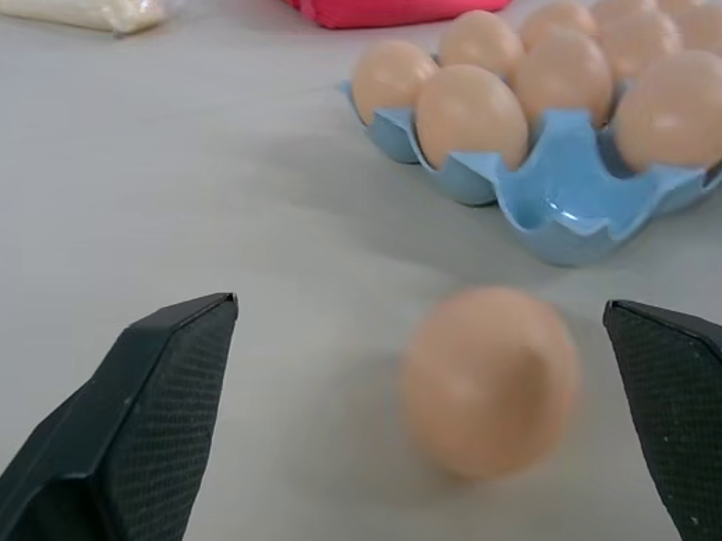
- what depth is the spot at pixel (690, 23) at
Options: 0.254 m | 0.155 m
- 0.254 m
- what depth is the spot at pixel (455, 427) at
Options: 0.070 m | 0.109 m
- 0.109 m
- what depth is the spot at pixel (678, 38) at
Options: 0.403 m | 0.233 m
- 0.233 m
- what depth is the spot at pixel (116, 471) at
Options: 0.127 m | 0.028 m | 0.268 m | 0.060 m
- 0.060 m
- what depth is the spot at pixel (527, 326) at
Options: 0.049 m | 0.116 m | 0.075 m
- 0.116 m
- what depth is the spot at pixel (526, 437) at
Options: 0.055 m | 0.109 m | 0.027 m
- 0.109 m
